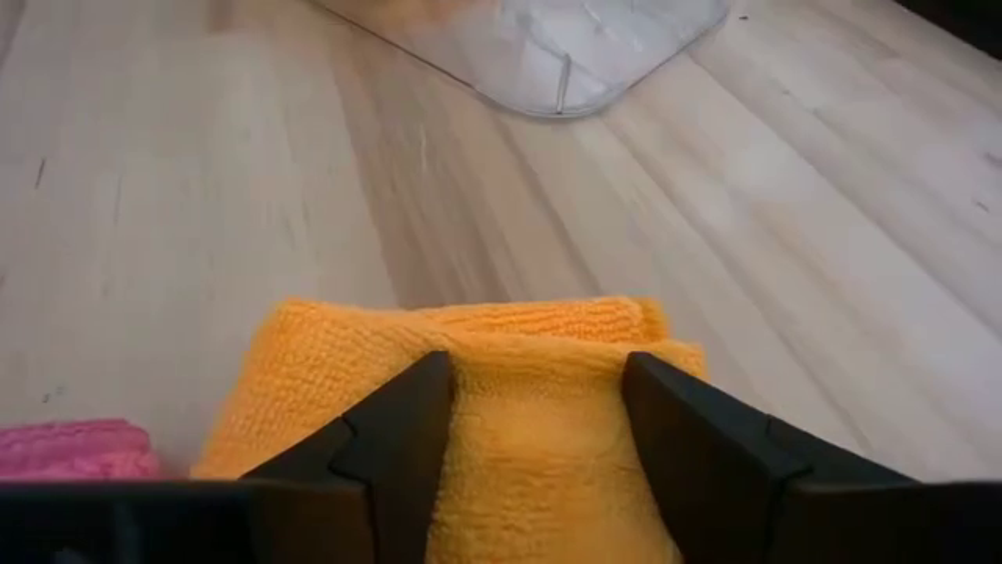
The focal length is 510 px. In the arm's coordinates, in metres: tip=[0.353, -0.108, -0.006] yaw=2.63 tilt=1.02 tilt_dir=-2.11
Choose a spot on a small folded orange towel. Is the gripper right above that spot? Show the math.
Small folded orange towel: pixel (533, 469)
Going straight down, the gripper lands at: (546, 372)
Error right in the picture ≈ -0.004 m
Error up in the picture ≈ -0.020 m
Picture right, in the arm's axes = (cos(yaw), sin(yaw)) = (cos(2.63), sin(2.63)) = (-0.872, 0.490)
Picture up, in the arm's axes = (-sin(yaw), cos(yaw)) = (-0.490, -0.872)
Move = error right × picture right + error up × picture up = -0.004 × (-0.872, 0.490) + (-0.020) × (-0.490, -0.872) = (0.013, 0.015) m
Goal = tip + move = (0.353, -0.108) + (0.013, 0.015) = (0.366, -0.093) m
Length of the move = √(0.013² + 0.015²) = 0.01985 m
Lined up (within 0.02 m)? 0.01985 < 0.02, so yes
